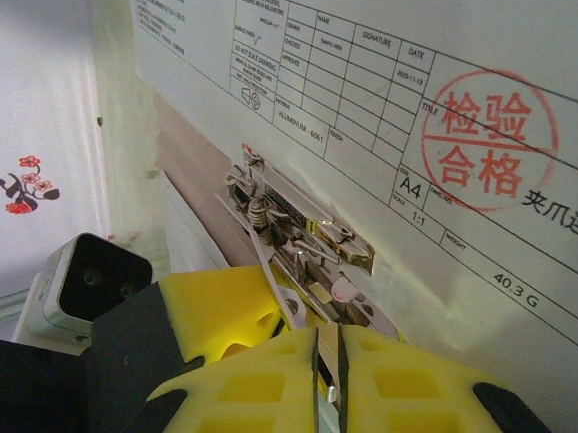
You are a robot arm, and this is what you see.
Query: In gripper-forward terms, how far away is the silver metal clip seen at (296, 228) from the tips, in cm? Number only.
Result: 3.3
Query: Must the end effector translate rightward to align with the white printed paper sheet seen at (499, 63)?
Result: Yes
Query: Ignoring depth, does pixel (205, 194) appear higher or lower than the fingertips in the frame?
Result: Higher
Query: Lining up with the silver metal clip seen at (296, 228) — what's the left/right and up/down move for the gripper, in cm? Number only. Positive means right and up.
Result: [-1.0, 1.3]
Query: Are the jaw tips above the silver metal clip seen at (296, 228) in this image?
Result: No
